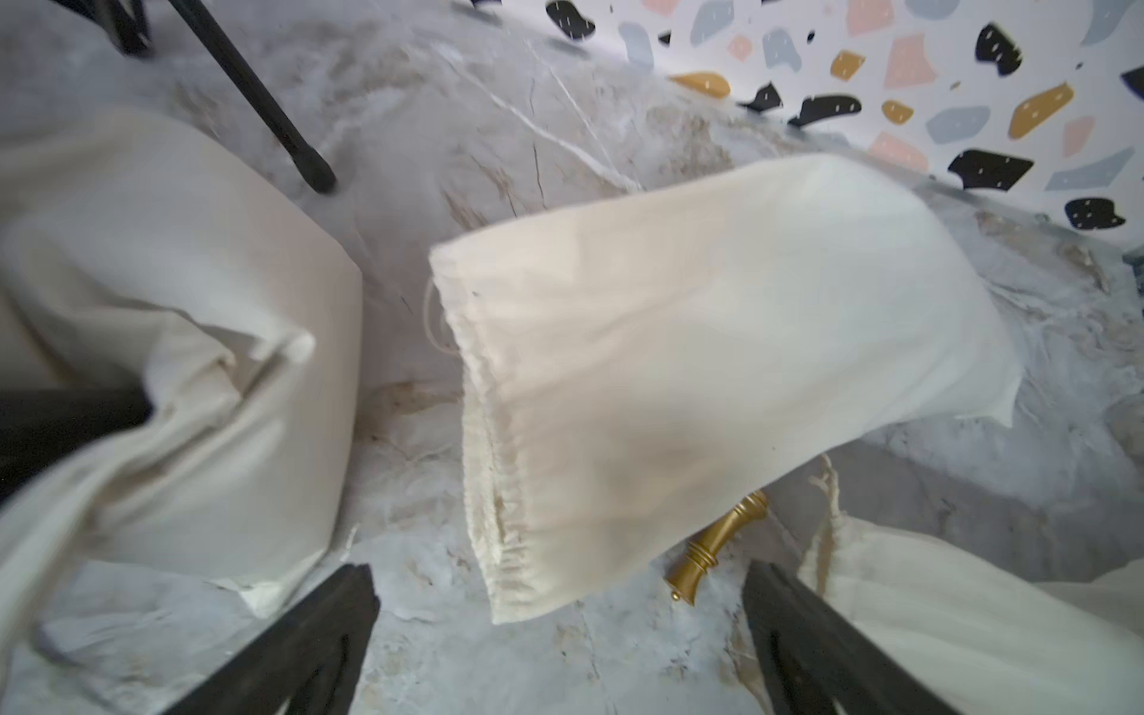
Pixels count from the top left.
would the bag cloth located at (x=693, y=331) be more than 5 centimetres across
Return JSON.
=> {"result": true}
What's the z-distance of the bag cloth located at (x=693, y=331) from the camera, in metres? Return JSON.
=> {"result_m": 0.185}
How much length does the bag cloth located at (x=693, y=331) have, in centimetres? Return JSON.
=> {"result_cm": 25.2}
